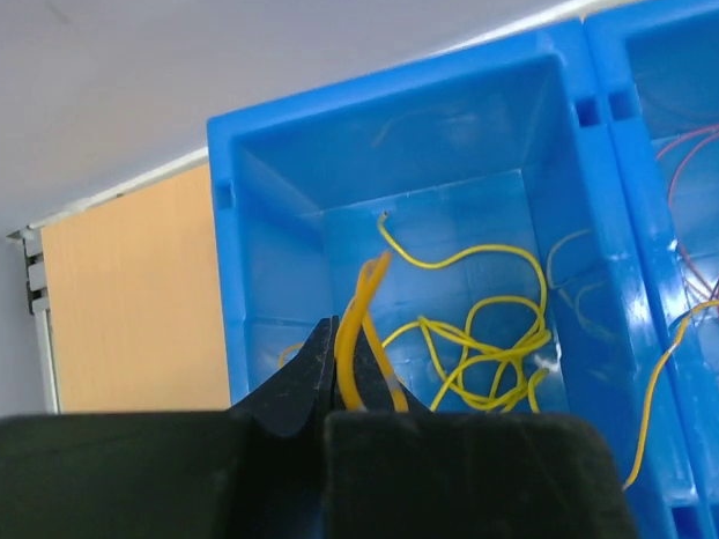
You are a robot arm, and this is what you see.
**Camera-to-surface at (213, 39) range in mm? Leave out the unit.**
234

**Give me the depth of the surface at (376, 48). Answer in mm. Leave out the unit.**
275

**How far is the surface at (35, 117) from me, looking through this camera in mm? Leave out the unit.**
254

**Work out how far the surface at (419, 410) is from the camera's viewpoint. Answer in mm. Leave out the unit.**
75

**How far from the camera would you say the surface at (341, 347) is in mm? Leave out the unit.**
112

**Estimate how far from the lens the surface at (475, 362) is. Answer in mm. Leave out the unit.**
253

